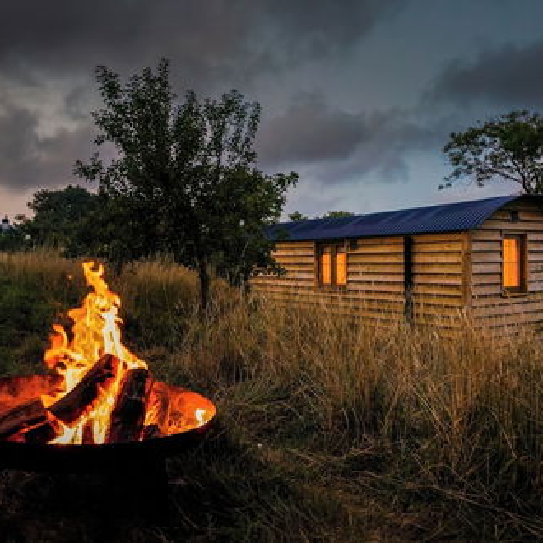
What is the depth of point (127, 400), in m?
2.506
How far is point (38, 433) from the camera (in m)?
2.402
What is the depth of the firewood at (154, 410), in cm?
301.8
